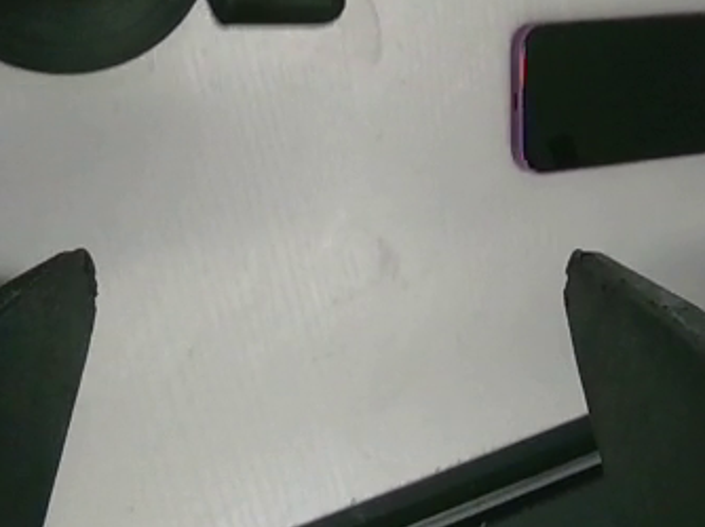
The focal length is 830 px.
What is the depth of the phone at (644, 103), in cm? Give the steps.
Real span ≈ 6.9 cm
Edge pixels: (638, 17), (648, 158)
Apparent span = √((648 - 638)² + (158 - 17)²) = 141 px
Depth = focal length × real span / apparent span = 830 × 6.9 / 141 = 40.6 cm
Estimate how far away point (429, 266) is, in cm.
38.5
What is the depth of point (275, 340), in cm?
36.6
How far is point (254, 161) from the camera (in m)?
0.347
